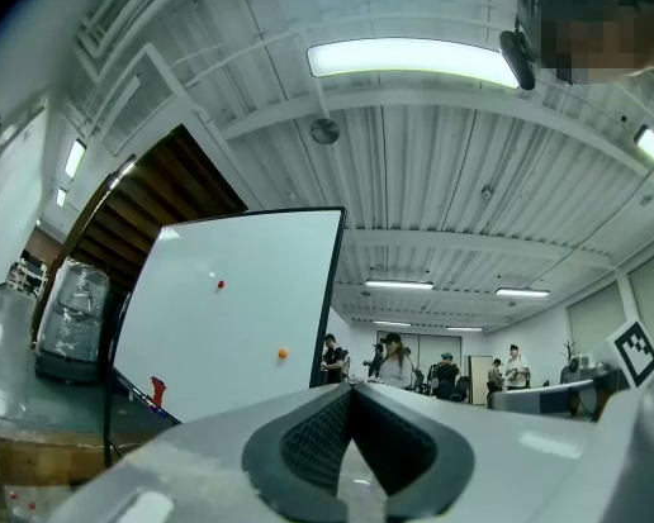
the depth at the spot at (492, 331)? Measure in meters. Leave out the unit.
3.934
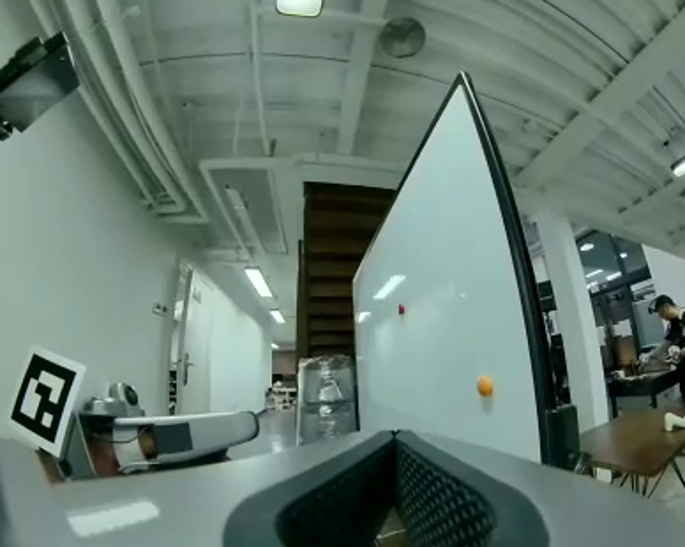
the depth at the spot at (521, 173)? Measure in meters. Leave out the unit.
2.095
